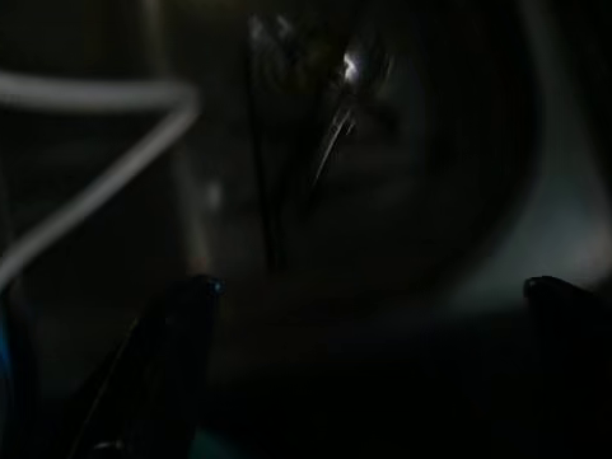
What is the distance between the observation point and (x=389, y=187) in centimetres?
43.1

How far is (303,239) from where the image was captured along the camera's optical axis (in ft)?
1.513

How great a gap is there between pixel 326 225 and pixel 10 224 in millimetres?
239

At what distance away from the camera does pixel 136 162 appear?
460 millimetres

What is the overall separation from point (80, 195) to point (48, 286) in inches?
3.18

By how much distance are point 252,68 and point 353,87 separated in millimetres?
111

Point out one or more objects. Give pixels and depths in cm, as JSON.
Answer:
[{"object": "cutlery", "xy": [330, 122], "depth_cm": 46.6}]

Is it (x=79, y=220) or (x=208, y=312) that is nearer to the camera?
(x=208, y=312)

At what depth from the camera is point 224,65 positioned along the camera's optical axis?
0.524m

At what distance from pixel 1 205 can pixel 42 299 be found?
0.073 m

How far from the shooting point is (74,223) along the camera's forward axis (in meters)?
0.395

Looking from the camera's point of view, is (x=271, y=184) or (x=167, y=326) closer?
(x=167, y=326)

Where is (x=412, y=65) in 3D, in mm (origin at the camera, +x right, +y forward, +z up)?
(91, 436, 140)

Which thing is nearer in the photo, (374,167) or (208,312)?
(208,312)

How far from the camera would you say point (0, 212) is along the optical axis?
14.32 inches

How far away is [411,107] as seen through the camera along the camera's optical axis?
0.434 m

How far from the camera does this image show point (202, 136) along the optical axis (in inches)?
20.56

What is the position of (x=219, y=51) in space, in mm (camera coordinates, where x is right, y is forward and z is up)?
(-88, 528, 181)
